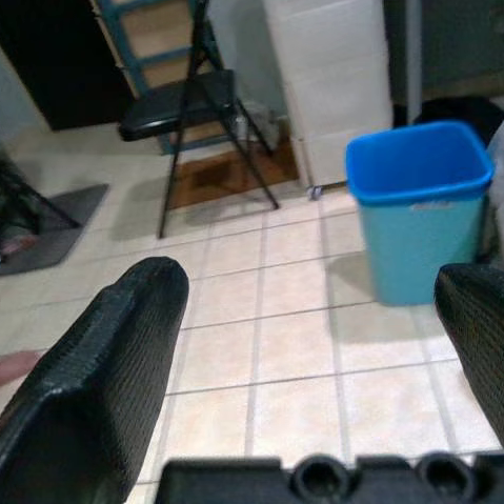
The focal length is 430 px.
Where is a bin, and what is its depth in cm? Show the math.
Position in the image: (424, 204)
Edge pixels: (362, 226), (484, 201)
Size in pixels = sqrt((484 - 362)^2 + (226 - 201)^2) = 125 px
True size ≈ 23.3 cm
Depth = focal length * true size / size in pixels = 430 * 23.3 / 125 = 80.2 cm
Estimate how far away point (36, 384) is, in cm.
6.1
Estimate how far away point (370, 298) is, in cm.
105.6
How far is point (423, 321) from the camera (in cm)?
96.5
